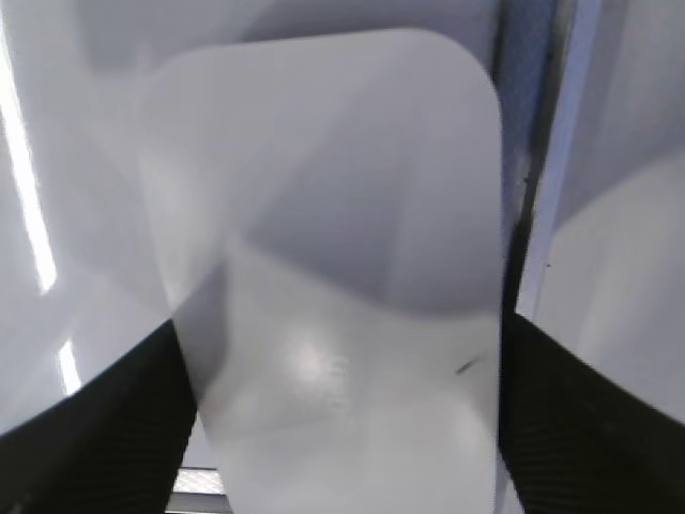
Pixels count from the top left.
> how far away is the white eraser at <343, 289> from the camera in this shot
1: 10 centimetres 2: 15 centimetres 3: 23 centimetres
1
> From this vantage point, how far off is point <340, 224>?
1: 19 centimetres 2: 10 centimetres
2
> How far away from the viewer does point <580, 494> sit?
1: 15 centimetres 2: 8 centimetres 3: 4 centimetres
2
> Quick one: depth of point <432, 20>?
1: 7 centimetres 2: 11 centimetres 3: 4 centimetres 4: 17 centimetres
2
> what depth is point <244, 91> at
1: 13 centimetres 2: 9 centimetres
2
> Tell me the distance from the viewpoint to point <535, 474>.
1: 21 centimetres 2: 10 centimetres 3: 2 centimetres 4: 4 centimetres
2
